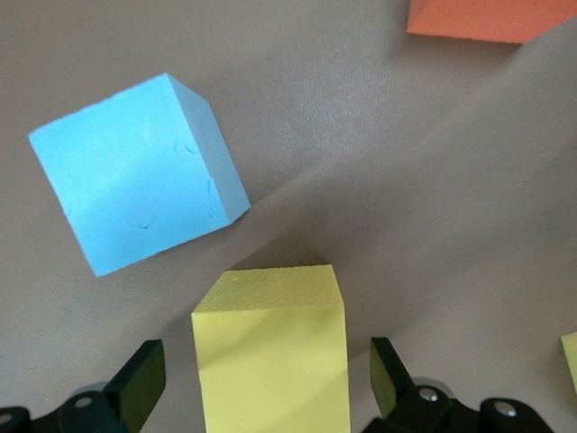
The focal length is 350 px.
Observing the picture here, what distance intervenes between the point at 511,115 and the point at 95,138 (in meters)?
0.196

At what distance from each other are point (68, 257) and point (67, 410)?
120 millimetres

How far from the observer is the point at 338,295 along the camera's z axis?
0.476ft

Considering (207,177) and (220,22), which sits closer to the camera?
(207,177)

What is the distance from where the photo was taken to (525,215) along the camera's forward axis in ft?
0.613

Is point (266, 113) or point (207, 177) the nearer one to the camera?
point (207, 177)

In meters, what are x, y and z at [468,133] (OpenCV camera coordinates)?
(0.093, -0.044, 0.182)

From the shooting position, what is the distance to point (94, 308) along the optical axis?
20.0cm

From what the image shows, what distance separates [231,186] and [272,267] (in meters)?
0.057

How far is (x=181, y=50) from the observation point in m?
0.180

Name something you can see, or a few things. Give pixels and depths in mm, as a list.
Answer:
- orange block [487,18]: 141 mm
- yellow block [270,343]: 137 mm
- light blue block [135,172]: 131 mm

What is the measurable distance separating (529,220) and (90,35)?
253 mm

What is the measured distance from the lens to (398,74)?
0.586 feet

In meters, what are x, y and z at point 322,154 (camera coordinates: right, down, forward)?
(0.017, -0.033, 0.185)

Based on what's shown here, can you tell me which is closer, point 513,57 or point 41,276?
point 513,57

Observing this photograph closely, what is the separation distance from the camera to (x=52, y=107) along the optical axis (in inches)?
7.31

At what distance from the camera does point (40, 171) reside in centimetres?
19.1

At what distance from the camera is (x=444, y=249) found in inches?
7.50
